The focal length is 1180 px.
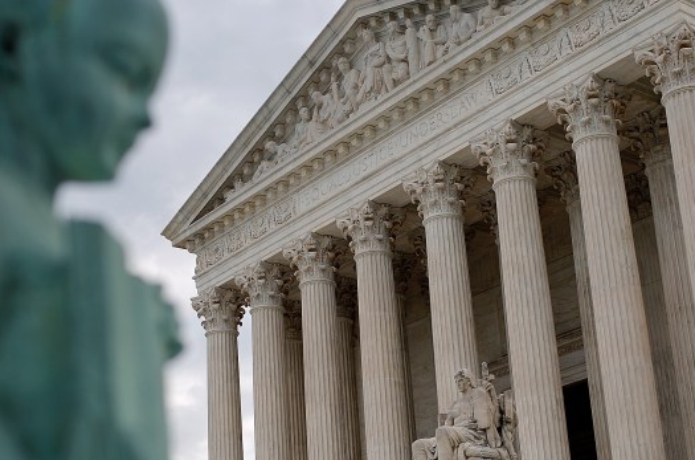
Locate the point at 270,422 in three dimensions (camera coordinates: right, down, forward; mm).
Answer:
(-2205, 5517, 33707)

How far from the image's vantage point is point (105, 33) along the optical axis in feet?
8.69

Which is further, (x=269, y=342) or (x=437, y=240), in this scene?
(x=269, y=342)

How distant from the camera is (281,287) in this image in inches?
1383

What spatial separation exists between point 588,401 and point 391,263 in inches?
265

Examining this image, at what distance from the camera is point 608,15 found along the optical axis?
990 inches

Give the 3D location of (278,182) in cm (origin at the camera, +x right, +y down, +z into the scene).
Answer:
(-199, -138, 3427)

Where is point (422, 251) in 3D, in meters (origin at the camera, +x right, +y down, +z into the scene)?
(2.27, 0.64, 35.26)

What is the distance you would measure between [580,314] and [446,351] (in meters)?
4.62

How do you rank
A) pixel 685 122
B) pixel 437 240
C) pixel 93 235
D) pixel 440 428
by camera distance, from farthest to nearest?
1. pixel 437 240
2. pixel 685 122
3. pixel 440 428
4. pixel 93 235

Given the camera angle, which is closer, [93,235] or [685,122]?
[93,235]

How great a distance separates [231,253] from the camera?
3635cm

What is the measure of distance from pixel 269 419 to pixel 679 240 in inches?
523

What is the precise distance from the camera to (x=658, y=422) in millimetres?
22798

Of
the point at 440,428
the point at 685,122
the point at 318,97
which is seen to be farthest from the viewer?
the point at 318,97

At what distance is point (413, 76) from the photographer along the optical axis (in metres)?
29.7

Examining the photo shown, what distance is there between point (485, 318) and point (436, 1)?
10080mm

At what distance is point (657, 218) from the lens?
88.8ft

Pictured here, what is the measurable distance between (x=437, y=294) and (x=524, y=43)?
20.2 feet

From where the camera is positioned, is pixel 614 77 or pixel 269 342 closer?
pixel 614 77

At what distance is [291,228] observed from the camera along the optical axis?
3378cm

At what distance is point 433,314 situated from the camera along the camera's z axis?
27.6m

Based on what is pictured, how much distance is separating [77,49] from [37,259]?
0.54 meters
